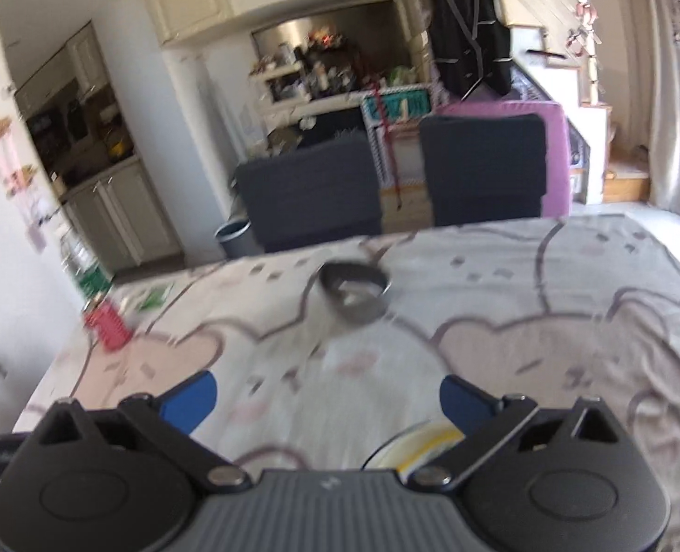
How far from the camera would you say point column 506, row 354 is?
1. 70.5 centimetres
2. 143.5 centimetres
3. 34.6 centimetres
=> 3
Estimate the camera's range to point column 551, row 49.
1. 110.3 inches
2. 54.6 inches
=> 2
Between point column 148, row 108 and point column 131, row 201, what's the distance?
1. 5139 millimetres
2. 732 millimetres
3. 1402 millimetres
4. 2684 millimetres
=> 2
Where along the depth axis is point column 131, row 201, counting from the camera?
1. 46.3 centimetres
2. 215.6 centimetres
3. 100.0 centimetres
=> 2
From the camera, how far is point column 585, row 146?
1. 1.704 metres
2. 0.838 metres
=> 1
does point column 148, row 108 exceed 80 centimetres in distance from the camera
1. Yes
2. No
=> 1
